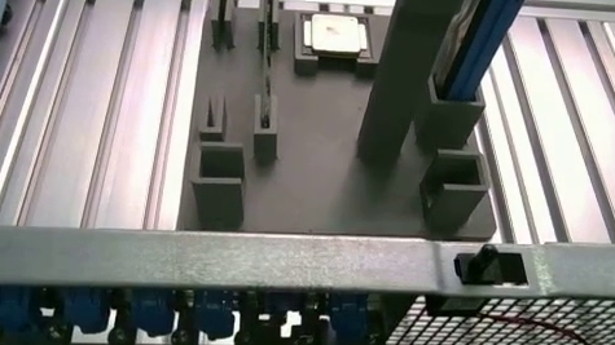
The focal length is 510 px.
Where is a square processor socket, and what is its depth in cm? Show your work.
Pixel: (333, 35)
Edges: (304, 35), (365, 35)
Apparent size = 365 - 304 = 61 px
Physical size ≈ 4.9 cm
Depth = focal length * physical size / apparent size = 510 * 4.9 / 61 = 41.0 cm
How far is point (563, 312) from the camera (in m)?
0.19
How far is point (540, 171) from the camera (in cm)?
37.9
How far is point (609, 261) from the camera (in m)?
0.14
